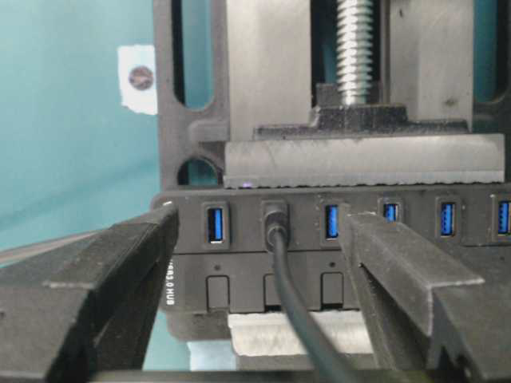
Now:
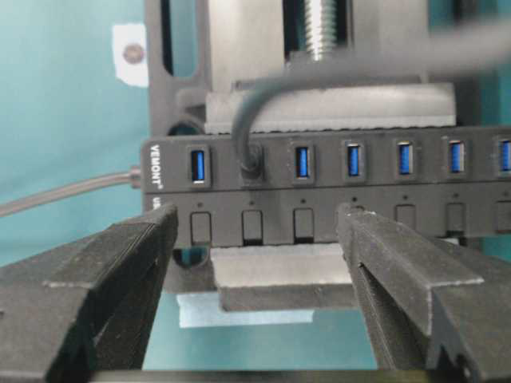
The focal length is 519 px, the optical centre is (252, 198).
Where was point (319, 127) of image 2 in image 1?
[352, 182]
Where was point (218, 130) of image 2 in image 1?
[238, 184]
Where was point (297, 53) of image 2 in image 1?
[324, 86]
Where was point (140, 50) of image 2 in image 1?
[148, 74]
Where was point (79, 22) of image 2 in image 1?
[80, 43]
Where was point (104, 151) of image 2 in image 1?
[108, 186]
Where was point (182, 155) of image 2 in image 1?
[198, 213]
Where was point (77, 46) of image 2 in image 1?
[78, 70]
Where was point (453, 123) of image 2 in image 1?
[501, 179]
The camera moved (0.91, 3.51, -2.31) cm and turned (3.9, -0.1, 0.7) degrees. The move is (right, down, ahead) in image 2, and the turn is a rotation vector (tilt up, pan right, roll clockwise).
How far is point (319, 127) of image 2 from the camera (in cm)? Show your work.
In image 1: (352, 182)
Lens distortion: small
With the camera's turn undone = (352, 182) rotated by (-3.9, 0.1, -0.7) degrees = (353, 216)
Disparity in y = 216 - 127 = 89 px
Pixels from centre = 216 - 198 = 18 px
Depth = (focal length * move down - pixels from centre * move ahead) / disparity = (519 * 3.51 - 18 * (-2.31)) / 89 = (1821.69 - (-41.58)) / 89 = 1863.27 / 89 = 20.9 cm
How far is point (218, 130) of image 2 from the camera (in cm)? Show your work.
In image 1: (238, 184)
Lens distortion: small
With the camera's turn undone = (238, 184) rotated by (-3.9, 0.1, -0.7) degrees = (239, 220)
Disparity in y = 220 - 130 = 90 px
Pixels from centre = 220 - 198 = 22 px
Depth = (focal length * move down - pixels from centre * move ahead) / disparity = (519 * 3.51 - 22 * (-2.31)) / 90 = (1821.69 - (-50.82)) / 90 = 1872.51 / 90 = 20.8 cm
